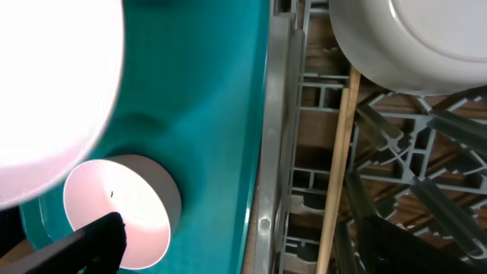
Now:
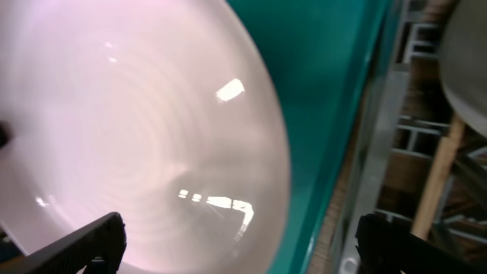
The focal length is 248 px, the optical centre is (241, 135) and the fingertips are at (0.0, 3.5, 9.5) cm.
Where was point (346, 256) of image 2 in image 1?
[261, 215]
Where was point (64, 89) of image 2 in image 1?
out of view
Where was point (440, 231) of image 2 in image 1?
[352, 179]
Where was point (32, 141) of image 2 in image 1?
out of view
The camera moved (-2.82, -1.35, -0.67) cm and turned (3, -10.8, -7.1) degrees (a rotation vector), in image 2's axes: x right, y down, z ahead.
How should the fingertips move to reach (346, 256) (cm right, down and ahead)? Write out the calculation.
Same point in image 1: (261, 215)
Lens distortion: small
With the camera's turn undone = (261, 215) rotated by (-3, 10.8, 7.1) degrees = (299, 237)
Shift in x = 299 - 346 = -47 px
Pixels from centre = 299 - 241 = 58 px
Depth = (focal length × move right - pixels from centre × move ahead) / shift = (248 × (-2.82) - 58 × (-0.67)) / (-47) = (-699.36 - (-38.86)) / (-47) = -660.5 / (-47) = 14.1 cm
Right of the camera = (x - centre x) × depth / focal length = (346 - 241) × 14.1 / 248 = 6.0 cm
Down from the camera = (y - centre y) × depth / focal length = (256 - 135) × 14.1 / 248 = 6.9 cm
From the fingertips = (right, down, depth) - fingertips = (6.0, 6.9, 14.1) - (0.0, 3.5, 9.5) = (6.0, 3.4, 4.6) cm
Would the fingertips close on that exact spot? no
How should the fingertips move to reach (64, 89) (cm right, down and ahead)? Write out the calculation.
Same point in image 1: out of view, so can't triangulate
Depth by eye ≈ 13.2 cm
Right of the camera ≈ -9.6 cm
Down from the camera ≈ -2.5 cm
From the fingertips = (right, down, depth) - fingertips = (-9.6, -2.5, 13.2) - (0.0, 3.5, 9.5) = (-9.6, -6.0, 3.7) cm
Would the fingertips close on that exact spot? no
